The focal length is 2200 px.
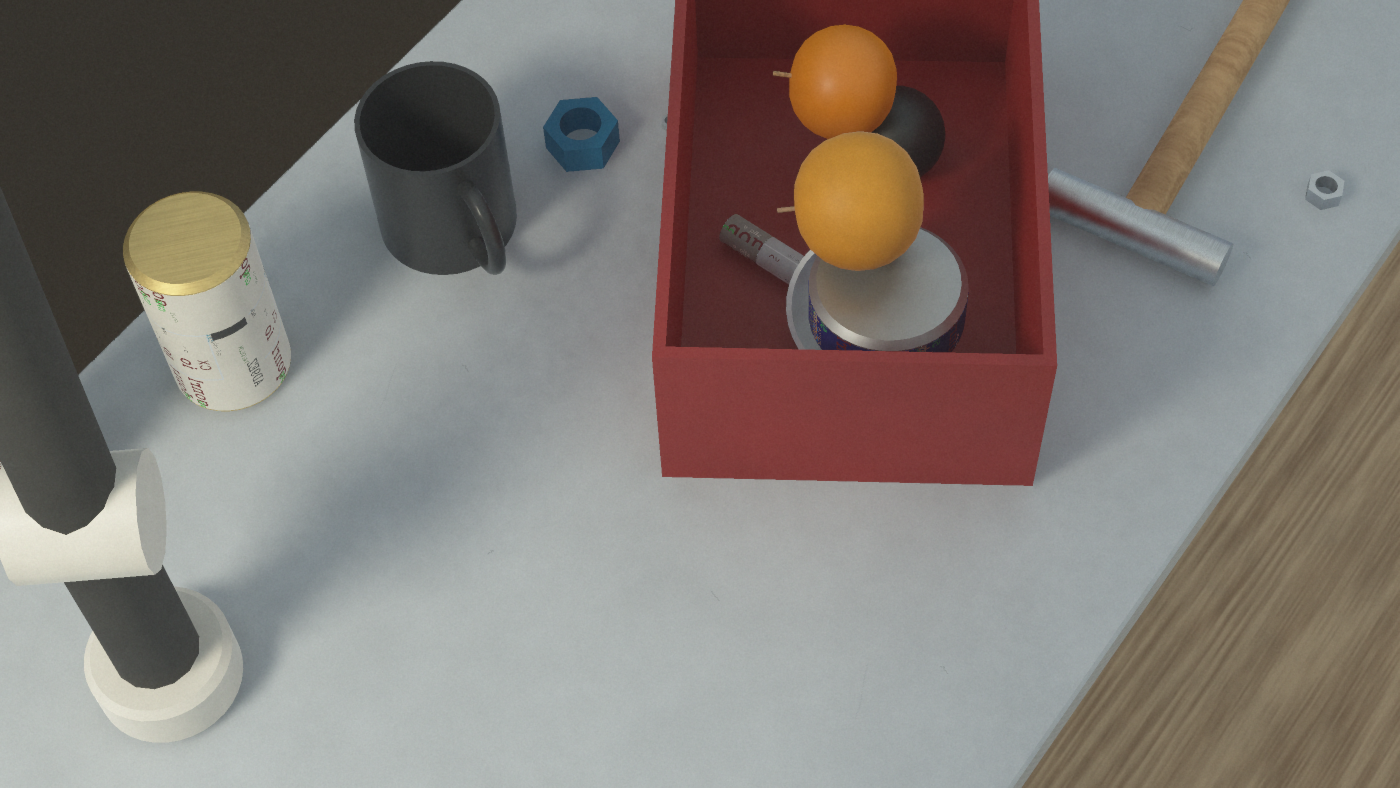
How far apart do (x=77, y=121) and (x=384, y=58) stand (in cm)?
36.9

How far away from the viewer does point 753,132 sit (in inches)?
51.71

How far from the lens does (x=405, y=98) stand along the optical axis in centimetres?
124.7

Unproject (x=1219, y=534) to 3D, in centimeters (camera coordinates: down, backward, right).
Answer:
(12.7, -199.5, 47.1)

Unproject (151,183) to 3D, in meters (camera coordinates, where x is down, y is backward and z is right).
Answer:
(-0.166, -1.736, -0.433)

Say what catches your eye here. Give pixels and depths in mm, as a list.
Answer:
- nut (578, 119): 1314 mm
- can (208, 300): 1131 mm

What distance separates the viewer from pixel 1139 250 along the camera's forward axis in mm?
1249

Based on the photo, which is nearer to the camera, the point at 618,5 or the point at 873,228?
the point at 873,228

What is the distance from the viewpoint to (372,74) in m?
1.925

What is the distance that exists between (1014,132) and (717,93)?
7.28 inches

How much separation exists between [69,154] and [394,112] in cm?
48.3

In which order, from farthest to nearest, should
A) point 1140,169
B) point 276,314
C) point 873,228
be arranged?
point 1140,169 → point 276,314 → point 873,228

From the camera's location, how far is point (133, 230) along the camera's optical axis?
1.139m

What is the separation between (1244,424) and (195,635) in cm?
56.8

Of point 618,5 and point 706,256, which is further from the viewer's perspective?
point 618,5

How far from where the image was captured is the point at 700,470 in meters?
1.186

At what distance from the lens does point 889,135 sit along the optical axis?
4.089 ft

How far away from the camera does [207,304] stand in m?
1.133
